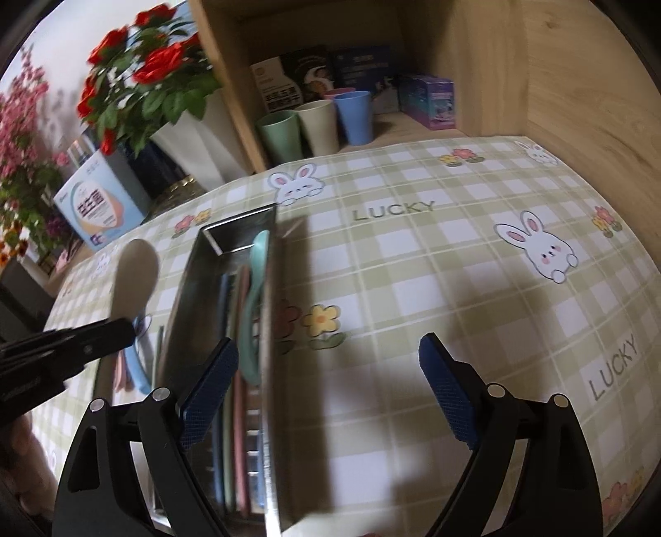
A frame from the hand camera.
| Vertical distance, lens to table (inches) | 6.6 |
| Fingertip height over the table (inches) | 2.0 |
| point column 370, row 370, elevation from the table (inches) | 0.0 |
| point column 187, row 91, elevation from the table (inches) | 7.5 |
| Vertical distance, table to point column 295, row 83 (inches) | 4.8 |
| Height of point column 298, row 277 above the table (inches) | 0.0 |
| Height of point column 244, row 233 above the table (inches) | 0.7 |
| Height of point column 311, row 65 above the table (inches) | 6.1 |
